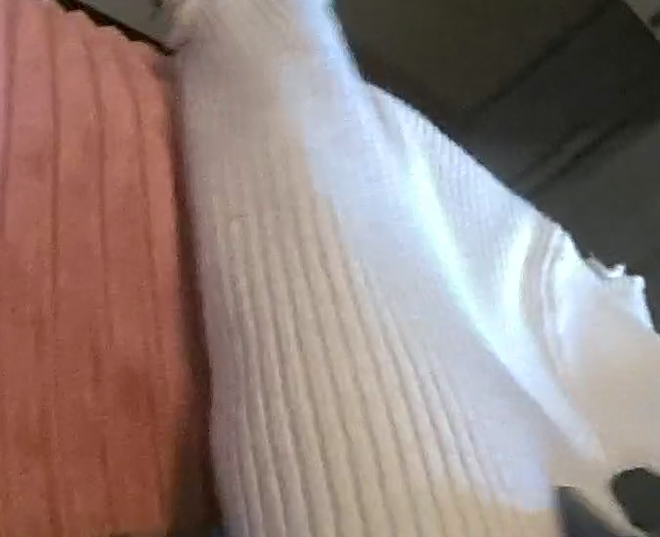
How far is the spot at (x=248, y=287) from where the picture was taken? 15.3 centimetres
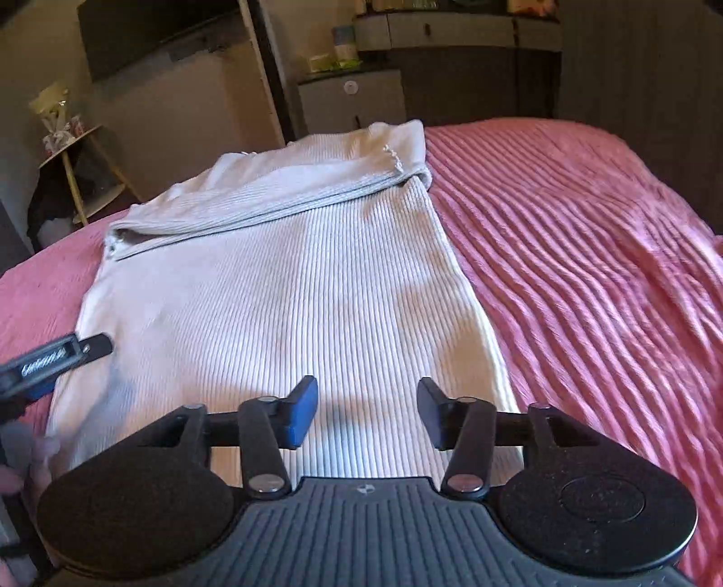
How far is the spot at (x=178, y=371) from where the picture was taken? 20.1 centimetres
